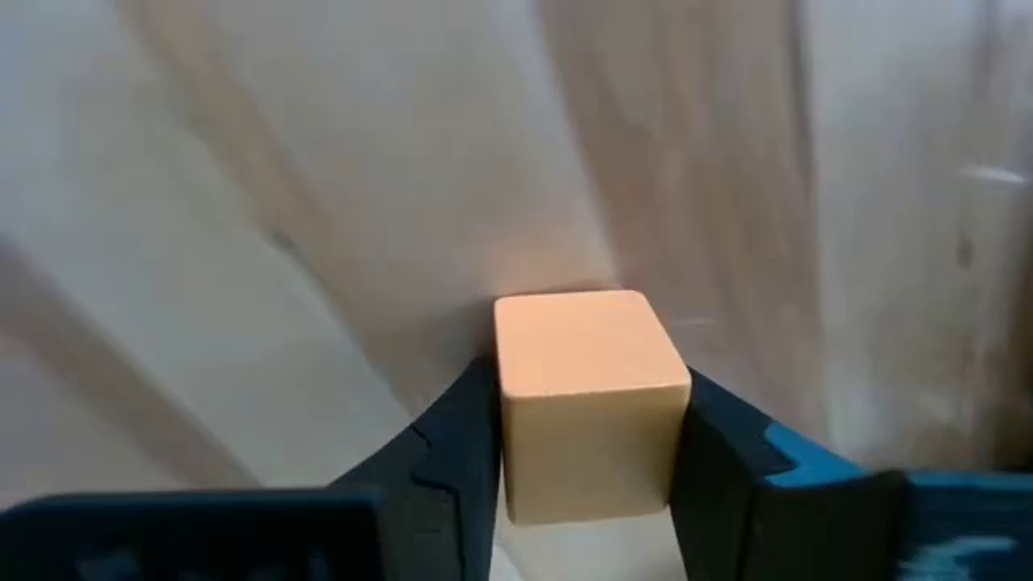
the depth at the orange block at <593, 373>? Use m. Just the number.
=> 0.083
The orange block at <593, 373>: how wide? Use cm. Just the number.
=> 2.9
